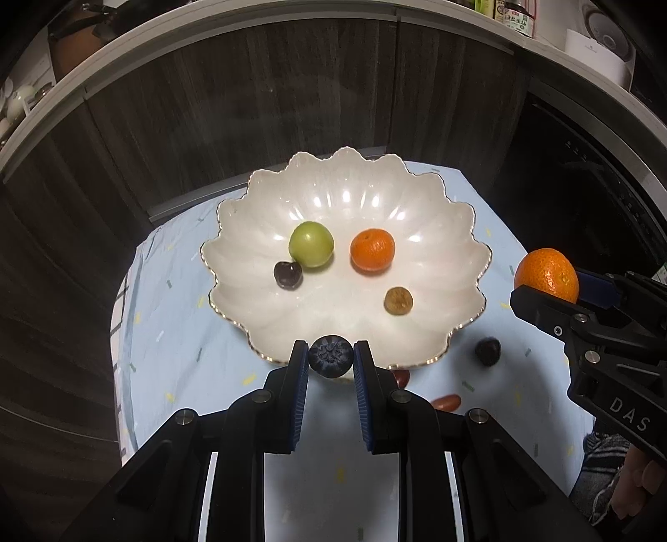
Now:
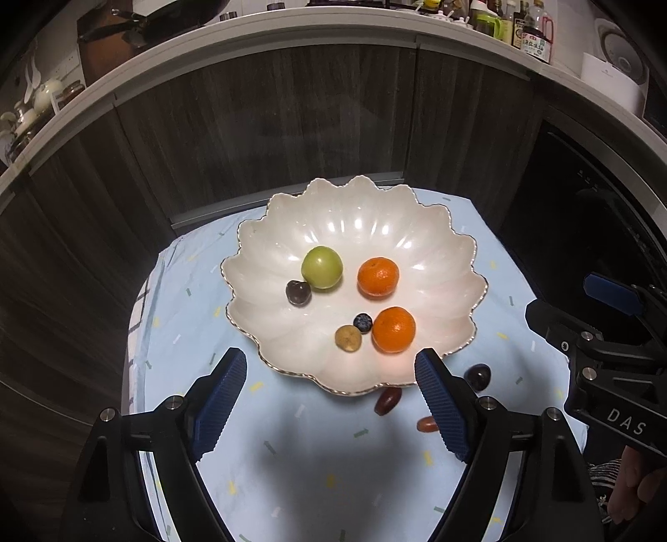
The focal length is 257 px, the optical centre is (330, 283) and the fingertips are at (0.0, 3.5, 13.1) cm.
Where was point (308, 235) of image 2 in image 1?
[293, 212]
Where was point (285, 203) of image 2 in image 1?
[267, 179]
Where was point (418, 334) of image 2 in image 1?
[420, 309]
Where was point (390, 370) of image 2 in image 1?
[394, 350]
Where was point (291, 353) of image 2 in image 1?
[284, 340]
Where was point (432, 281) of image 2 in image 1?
[431, 252]
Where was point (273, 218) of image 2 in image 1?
[255, 196]
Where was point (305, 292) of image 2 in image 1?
[296, 273]
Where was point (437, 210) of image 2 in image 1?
[430, 178]
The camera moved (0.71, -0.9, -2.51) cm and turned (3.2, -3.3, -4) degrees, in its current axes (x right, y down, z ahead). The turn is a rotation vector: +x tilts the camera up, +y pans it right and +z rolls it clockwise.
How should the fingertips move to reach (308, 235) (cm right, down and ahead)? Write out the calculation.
Match in image 1: (293, 212)
Lens distortion: small
Without the rotation = (293, 212) rotated by (-3.2, 3.3, 4) degrees = (313, 226)
Disparity in y = 226 - 235 = -9 px, too small to triangulate
Depth by eye ~ 34.8 cm
Right of the camera = (x - centre x) * depth / focal length = (308 - 330) * 34.8 / 257 = -3.0 cm
Down from the camera = (y - centre y) * depth / focal length = (235 - 283) * 34.8 / 257 = -6.5 cm
Offset = (right, down, depth) - fingertips = (-3.0, -6.5, 34.8) - (0.0, 3.5, 13.1) = (-3.0, -10.0, 21.7) cm
Is that point where the fingertips would close? no
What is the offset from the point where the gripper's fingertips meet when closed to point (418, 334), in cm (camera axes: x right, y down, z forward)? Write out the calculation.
Match in image 1: (420, 309)
Lens distortion: small
Without the rotation = (420, 309) rotated by (-3.2, 3.3, 4) degrees = (435, 331)
Disparity in x = 435 - 418 = 17 px
Pixels from centre = 435 - 330 = 105 px
Depth = (focal length * move right - pixels from centre * move ahead) / disparity = (257 * 0.71 - 105 * (-2.51)) / 17 = (182.47 - (-263.55)) / 17 = 446.02 / 17 = 26.2 cm
Right of the camera ~ 9.5 cm
Down from the camera ~ 5.5 cm
Offset = (right, down, depth) - fingertips = (9.5, 5.5, 26.2) - (0.0, 3.5, 13.1) = (9.5, 2.0, 13.1) cm
Is that point where the fingertips would close? no
